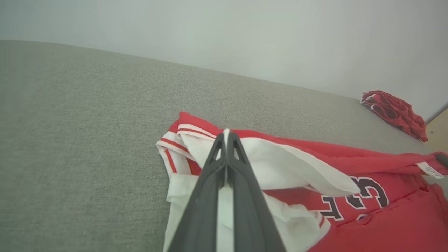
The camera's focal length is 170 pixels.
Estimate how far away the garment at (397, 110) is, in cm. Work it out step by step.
Actual size ≈ 7.0 cm
Edge pixels: (391, 123), (404, 100)
Size in the image = √((404 - 391)² + (123 - 100)²) = 26 px
Distance = focal length · actual size / size in the image = 170 · 7.0 / 26 = 45.8 cm
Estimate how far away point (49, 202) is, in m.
0.123
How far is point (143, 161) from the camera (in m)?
0.165
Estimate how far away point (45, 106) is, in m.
0.182
